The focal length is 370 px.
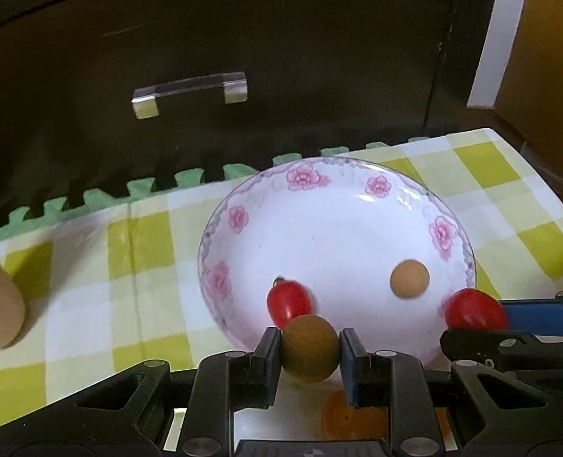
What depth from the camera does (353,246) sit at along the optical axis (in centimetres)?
27.3

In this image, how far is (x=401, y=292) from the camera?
23.4 centimetres

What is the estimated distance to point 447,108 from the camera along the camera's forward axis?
13.67 inches

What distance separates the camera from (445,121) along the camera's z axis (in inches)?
14.14

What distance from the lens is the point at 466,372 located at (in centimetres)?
8.3

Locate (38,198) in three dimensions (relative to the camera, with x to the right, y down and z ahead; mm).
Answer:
(-243, -34, 313)

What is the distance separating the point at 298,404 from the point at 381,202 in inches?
6.65

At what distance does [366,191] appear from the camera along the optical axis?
29.5 centimetres

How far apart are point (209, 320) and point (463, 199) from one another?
242 millimetres

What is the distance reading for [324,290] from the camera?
0.250 m

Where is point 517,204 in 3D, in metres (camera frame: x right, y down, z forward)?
(0.225, -0.026, 0.304)

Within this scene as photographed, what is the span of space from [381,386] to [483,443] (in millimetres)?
47

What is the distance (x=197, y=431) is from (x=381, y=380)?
58 mm

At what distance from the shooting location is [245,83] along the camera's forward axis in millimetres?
274

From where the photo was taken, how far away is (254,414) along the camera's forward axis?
0.200 metres

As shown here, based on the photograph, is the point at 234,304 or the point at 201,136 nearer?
the point at 234,304

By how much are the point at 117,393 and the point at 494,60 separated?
39.26 inches

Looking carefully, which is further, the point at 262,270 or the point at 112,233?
the point at 112,233

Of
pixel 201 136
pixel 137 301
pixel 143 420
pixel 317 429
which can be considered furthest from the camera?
pixel 201 136

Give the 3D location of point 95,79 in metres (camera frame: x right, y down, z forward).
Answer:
(-0.151, -0.121, 0.256)

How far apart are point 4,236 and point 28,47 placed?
180mm

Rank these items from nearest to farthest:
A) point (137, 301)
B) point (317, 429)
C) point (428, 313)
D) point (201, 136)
1. point (317, 429)
2. point (428, 313)
3. point (137, 301)
4. point (201, 136)

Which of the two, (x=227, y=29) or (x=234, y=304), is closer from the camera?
(x=234, y=304)
